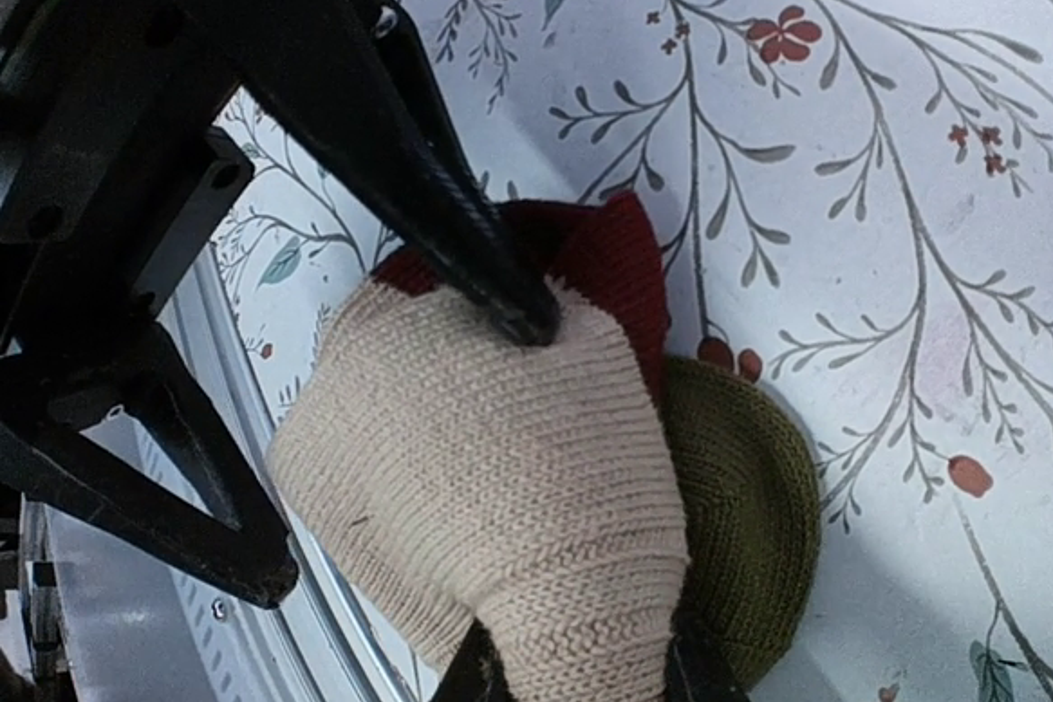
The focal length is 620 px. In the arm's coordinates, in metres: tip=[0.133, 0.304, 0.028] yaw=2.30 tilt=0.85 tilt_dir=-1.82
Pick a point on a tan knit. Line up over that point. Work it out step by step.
Tan knit: at (472, 473)
Going straight down, the gripper lands at: (588, 622)
Gap right in the image ~ -0.002 m
Gap up in the image ~ 0.026 m
Image right, in the arm's axes = (cos(yaw), sin(yaw)) = (cos(2.30), sin(2.30)) = (-0.666, 0.746)
Image up, in the arm's axes = (-sin(yaw), cos(yaw)) = (-0.746, -0.666)
Move = gap right * image right + gap up * image up = -0.002 * (-0.666, 0.746) + 0.026 * (-0.746, -0.666) = (-0.018, -0.019) m
New position = tip + move = (0.133, 0.304) + (-0.018, -0.019) = (0.115, 0.285) m
Length of the move = sqrt((-0.018)**2 + (-0.019)**2) = 0.026 m
Lined up before the move (within 0.02 m)? 0.026 >= 0.02, so no
